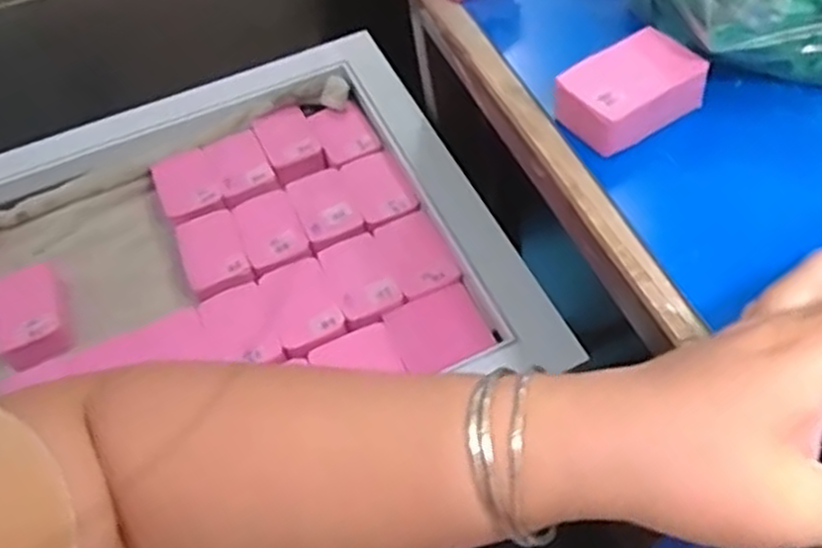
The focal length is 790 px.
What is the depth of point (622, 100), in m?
0.401
